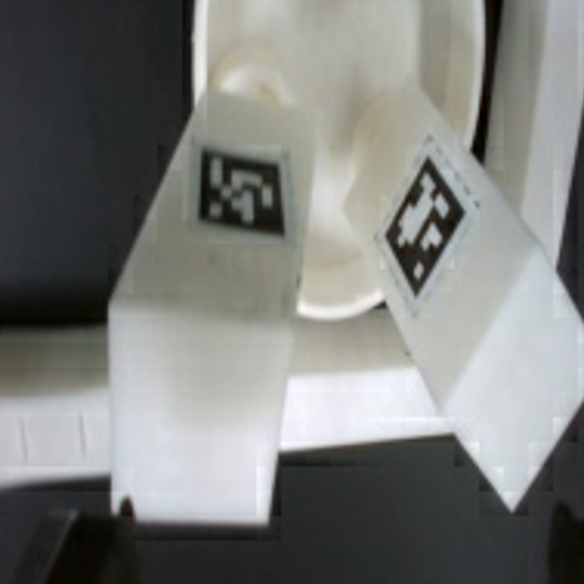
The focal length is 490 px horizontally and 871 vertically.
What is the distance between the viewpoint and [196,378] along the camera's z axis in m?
0.100

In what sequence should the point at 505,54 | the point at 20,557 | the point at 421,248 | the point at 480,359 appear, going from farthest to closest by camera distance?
the point at 20,557
the point at 505,54
the point at 421,248
the point at 480,359

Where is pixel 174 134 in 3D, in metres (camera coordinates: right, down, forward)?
(-0.046, -0.035, 0.193)

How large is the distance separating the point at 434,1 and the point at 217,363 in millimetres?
131

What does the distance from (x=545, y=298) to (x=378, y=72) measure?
0.281ft

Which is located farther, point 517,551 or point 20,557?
point 517,551

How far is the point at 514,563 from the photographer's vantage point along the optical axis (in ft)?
0.931

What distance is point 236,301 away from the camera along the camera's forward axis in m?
0.099

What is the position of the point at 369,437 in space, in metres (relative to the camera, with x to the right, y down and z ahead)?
(0.033, 0.035, 0.206)

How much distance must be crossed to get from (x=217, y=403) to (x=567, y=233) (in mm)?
197

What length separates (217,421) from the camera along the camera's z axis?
105 millimetres

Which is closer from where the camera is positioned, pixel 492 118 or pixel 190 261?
pixel 190 261

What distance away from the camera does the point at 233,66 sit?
6.56 inches

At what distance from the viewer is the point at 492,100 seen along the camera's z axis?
0.664ft

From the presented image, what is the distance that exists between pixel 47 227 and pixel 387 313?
0.465ft

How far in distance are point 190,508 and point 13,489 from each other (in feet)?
0.487

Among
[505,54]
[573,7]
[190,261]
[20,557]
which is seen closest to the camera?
[190,261]

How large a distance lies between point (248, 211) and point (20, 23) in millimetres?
111

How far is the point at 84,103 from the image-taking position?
0.185 m

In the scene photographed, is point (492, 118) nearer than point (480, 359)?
No

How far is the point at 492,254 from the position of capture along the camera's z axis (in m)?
0.131

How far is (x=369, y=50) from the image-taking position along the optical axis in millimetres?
186

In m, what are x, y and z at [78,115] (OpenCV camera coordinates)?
(-0.079, -0.037, 0.186)
